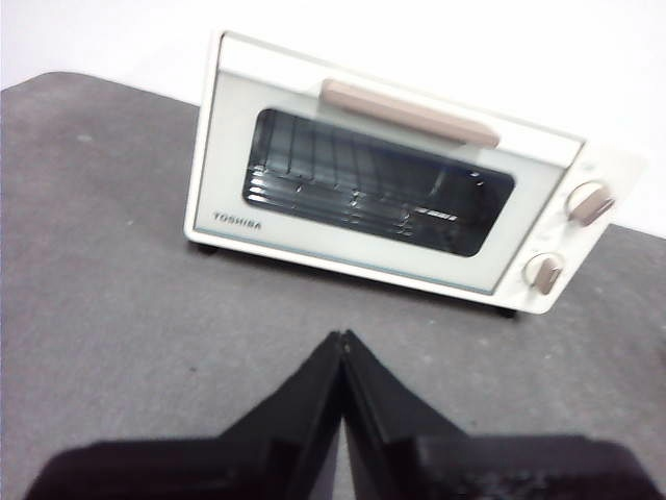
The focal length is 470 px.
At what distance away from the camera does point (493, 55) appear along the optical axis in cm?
73.2

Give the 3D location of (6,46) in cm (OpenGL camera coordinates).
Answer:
(-49.7, 30.4, -70.0)

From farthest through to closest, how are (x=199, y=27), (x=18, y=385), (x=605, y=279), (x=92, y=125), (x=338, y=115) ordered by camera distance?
(x=199, y=27) > (x=605, y=279) > (x=92, y=125) > (x=338, y=115) > (x=18, y=385)

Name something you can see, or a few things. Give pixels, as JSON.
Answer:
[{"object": "oven", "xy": [401, 177]}]

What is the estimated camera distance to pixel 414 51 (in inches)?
28.70

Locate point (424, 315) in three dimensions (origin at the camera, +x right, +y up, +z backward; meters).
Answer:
(0.082, -0.064, -0.467)

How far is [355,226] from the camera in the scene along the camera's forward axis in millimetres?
425

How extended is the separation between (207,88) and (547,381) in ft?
1.26

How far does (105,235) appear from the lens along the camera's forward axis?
1.408ft

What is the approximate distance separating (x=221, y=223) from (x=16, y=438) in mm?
209

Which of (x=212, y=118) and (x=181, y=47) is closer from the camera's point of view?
(x=212, y=118)

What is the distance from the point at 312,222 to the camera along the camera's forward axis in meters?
0.42

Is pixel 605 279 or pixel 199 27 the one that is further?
pixel 199 27

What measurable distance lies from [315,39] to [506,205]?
454 mm

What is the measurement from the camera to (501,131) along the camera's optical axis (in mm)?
369

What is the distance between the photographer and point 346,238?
1.400ft

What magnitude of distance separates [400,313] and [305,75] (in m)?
0.24

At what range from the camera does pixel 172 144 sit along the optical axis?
0.62 metres
